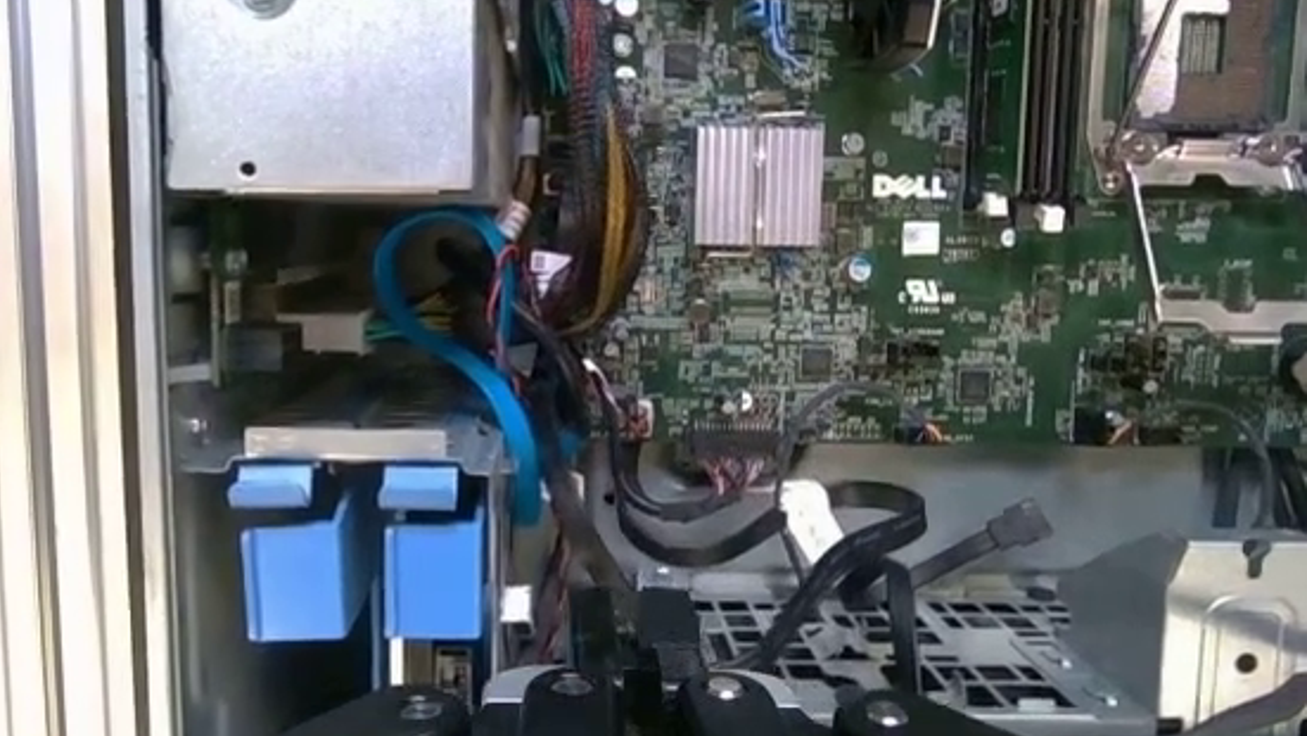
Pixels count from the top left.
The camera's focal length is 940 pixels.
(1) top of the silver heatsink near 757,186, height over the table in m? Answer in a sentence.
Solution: Its top is 0.024 m up.
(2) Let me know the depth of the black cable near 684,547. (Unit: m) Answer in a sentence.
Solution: Its depth is about 0.349 m.
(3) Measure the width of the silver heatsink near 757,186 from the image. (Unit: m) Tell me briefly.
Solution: 0.043 m or so.
